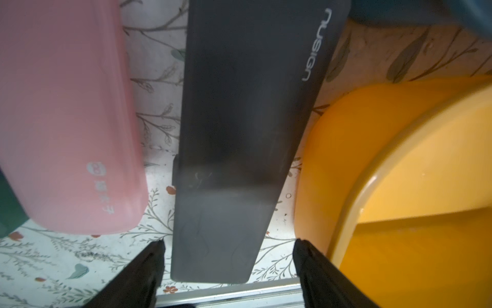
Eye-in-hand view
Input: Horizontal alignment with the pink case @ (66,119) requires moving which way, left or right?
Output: left
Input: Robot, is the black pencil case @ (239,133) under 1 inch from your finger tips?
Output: no
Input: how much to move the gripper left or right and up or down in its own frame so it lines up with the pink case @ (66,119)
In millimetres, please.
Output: 88 millimetres to the left and 62 millimetres up
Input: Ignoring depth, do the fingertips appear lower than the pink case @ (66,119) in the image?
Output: yes
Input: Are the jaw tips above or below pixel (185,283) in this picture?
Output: above
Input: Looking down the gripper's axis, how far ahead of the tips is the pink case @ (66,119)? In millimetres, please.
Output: 26 millimetres
